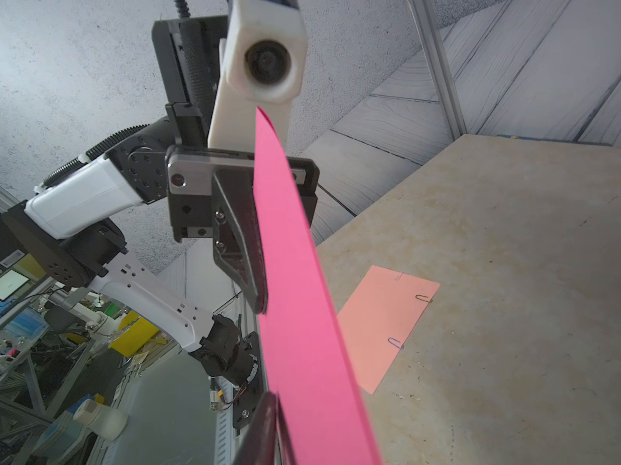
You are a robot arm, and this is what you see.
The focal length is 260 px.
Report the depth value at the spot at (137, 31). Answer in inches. 20.0
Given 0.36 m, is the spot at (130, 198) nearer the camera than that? Yes
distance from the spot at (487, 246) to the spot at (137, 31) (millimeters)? 737
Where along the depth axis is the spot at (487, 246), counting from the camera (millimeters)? 450
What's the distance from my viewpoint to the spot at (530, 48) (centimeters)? 51.5
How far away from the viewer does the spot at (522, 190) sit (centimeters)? 49.2
